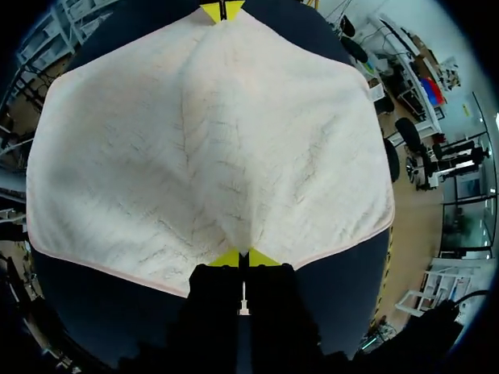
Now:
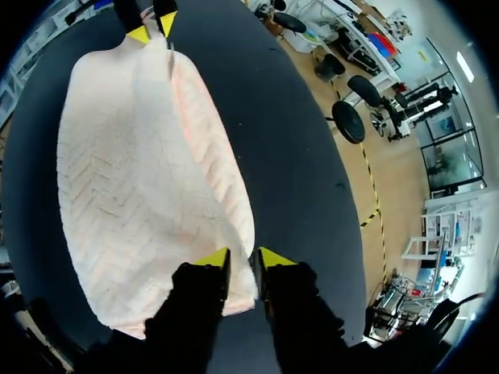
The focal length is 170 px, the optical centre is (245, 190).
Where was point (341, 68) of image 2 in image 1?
[391, 105]
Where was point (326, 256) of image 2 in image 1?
[362, 263]
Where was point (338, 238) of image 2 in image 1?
[373, 251]
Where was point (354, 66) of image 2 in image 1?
[402, 107]
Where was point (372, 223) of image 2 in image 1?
hidden
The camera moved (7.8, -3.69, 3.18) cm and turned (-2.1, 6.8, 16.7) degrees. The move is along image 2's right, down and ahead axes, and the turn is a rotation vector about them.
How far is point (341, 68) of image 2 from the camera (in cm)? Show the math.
Match in image 1: (391, 105)
Lens distortion: too large to triangulate
Estimated depth ≈ 108.5 cm
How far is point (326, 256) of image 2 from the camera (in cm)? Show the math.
Match in image 1: (362, 263)
Lens distortion: too large to triangulate
Estimated depth ≈ 20.5 cm
